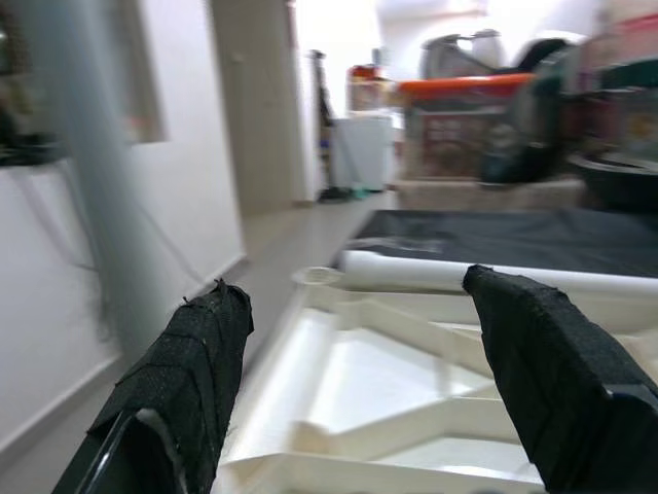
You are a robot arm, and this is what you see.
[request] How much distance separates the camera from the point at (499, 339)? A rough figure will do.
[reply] 9 cm
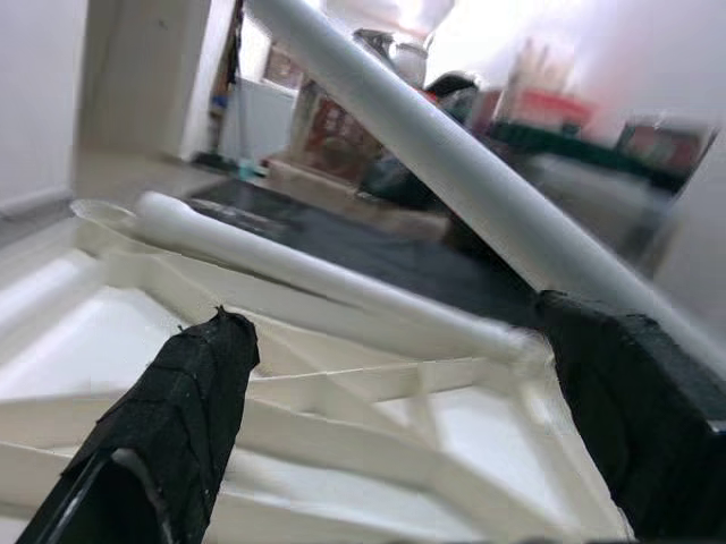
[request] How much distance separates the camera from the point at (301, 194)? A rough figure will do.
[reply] 112 cm
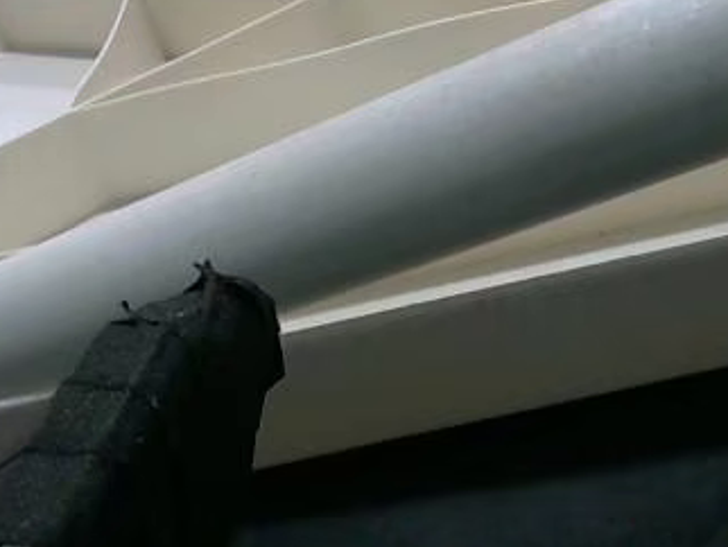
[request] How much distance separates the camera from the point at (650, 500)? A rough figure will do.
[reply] 16 cm
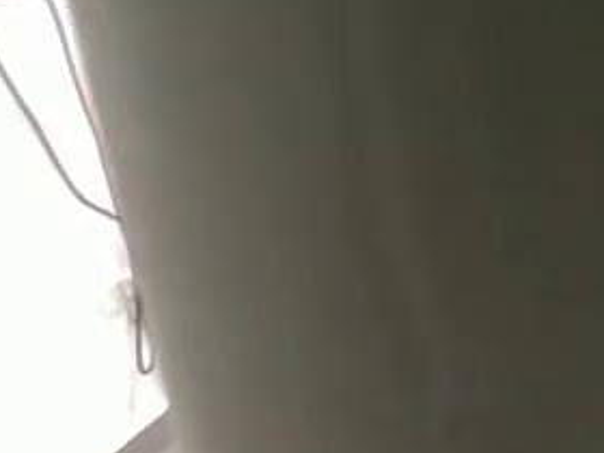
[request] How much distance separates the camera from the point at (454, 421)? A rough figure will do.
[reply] 5 cm
